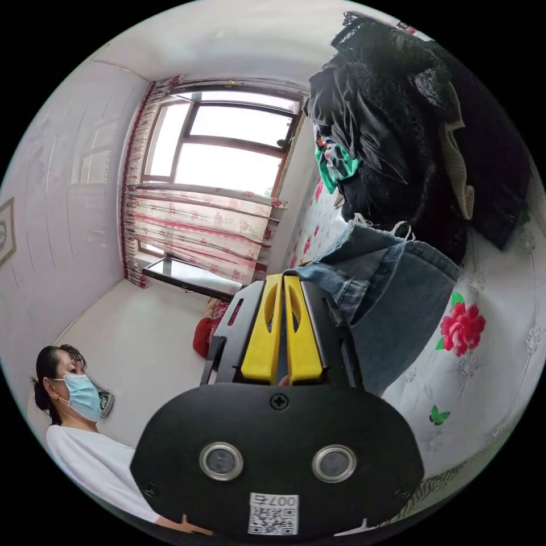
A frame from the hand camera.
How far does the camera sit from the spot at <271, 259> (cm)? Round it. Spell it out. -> Two hundred eight centimetres
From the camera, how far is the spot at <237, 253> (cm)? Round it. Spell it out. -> Two hundred four centimetres
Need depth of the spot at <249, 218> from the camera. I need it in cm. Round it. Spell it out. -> One hundred eighty-five centimetres
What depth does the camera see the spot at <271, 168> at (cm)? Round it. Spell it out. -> One hundred seventy-five centimetres
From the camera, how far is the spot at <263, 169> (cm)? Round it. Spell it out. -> One hundred seventy-six centimetres
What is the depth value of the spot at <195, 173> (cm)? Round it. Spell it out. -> One hundred seventy-six centimetres
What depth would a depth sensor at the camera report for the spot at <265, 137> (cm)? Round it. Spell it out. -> One hundred fifty-eight centimetres
